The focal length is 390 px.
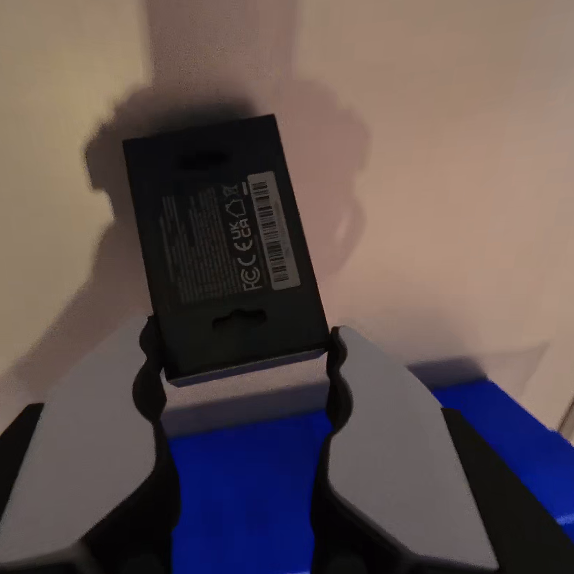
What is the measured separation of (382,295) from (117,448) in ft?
0.568

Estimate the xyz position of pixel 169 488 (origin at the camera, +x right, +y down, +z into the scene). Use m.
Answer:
(-0.023, 0.040, 0.067)

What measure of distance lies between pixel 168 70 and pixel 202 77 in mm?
12

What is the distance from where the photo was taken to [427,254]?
0.213 m

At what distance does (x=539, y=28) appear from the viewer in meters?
0.174

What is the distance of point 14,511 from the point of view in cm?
5.5

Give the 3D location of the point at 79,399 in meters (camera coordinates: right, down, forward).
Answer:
(-0.049, 0.027, 0.082)

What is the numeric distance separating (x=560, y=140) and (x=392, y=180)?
2.99 inches

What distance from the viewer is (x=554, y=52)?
18.0 cm

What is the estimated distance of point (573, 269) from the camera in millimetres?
245

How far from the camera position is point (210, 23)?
142mm

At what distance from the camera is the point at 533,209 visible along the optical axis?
0.708ft

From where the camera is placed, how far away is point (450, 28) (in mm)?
165

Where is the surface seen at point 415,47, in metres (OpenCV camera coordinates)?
(0.043, -0.081, 0.165)

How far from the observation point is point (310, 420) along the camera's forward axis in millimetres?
246
